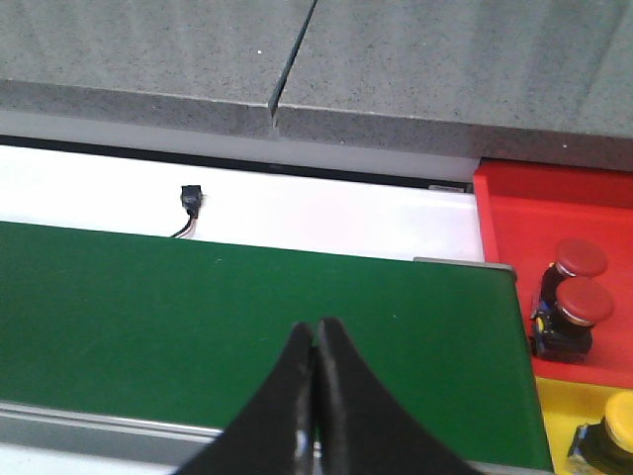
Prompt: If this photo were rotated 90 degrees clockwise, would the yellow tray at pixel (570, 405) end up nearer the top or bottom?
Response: Bottom.

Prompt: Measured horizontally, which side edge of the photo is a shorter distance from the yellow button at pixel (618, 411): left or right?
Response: Right.

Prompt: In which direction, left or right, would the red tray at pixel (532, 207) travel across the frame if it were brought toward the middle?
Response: Left.

